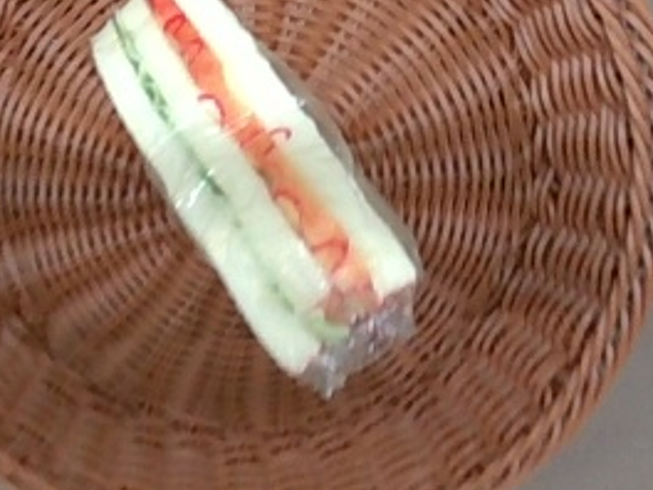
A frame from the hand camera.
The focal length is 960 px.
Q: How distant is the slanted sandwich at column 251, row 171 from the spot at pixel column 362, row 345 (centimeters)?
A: 6.2
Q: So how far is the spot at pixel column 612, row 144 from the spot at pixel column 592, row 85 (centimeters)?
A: 2.2
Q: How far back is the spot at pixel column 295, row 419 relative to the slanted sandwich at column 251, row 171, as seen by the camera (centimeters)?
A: 11.4
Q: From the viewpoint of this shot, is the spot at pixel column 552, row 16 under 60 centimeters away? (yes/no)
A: Yes
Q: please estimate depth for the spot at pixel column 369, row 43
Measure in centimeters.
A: 35.4
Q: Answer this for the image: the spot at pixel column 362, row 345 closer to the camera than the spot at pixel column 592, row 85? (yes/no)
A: Yes
